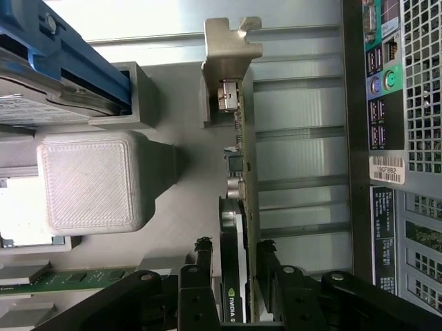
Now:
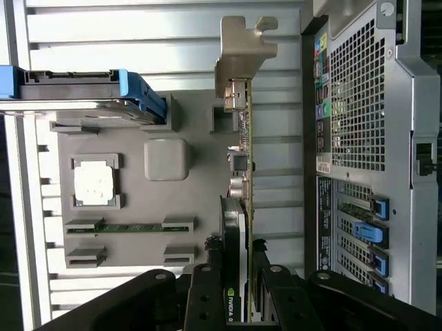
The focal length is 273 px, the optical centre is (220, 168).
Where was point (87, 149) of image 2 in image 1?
[19, 160]
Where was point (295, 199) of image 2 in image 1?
[336, 221]
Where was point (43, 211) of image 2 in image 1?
out of view
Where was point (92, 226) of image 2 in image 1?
[27, 281]
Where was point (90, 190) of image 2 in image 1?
[22, 223]
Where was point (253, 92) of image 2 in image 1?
[267, 62]
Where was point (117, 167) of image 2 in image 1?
hidden
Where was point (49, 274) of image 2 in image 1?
out of view
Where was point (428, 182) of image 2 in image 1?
out of view
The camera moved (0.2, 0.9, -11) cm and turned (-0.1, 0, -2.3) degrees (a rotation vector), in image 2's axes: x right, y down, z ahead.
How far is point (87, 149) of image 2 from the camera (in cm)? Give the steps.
Same point in image 1: (19, 160)
Lens distortion: small
Corrected for the turn = (19, 160) rotated by (0.1, 0, 2.3) degrees = (19, 151)
Parallax in x = 19 − 87 = -68 px
Pixels from centre = 19 − 220 = -201 px
Depth = (focal length × move right − pixels from centre × move ahead) / parallax = (273 × 0.2 − (-201) × (-11)) / (-68) = (54.6 − 2211) / (-68) = -2156.4 / (-68) = 31.7 cm
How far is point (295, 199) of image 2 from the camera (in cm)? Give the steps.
Same point in image 1: (336, 221)
Lens distortion: small
Corrected for the turn = (336, 221) rotated by (0.1, 0, 2.3) degrees = (334, 225)
Parallax in x = 334 − 295 = 39 px
Pixels from centre = 334 − 220 = 114 px
Depth = (focal length × move right − pixels from centre × move ahead) / parallax = (273 × 0.2 − 114 × (-11)) / 39 = (54.6 − (-1254)) / 39 = 1308.6 / 39 = 33.6 cm
